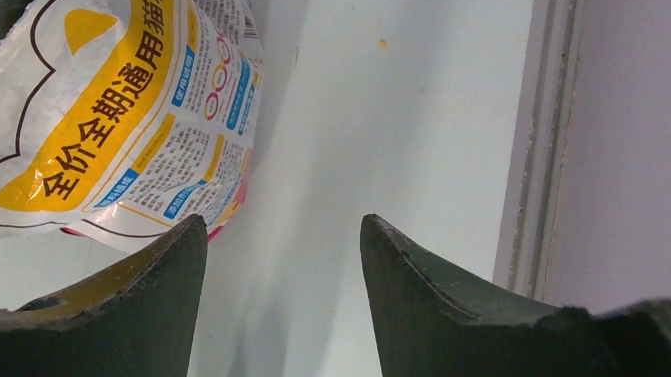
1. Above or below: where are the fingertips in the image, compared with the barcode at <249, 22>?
below
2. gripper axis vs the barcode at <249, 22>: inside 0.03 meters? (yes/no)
no
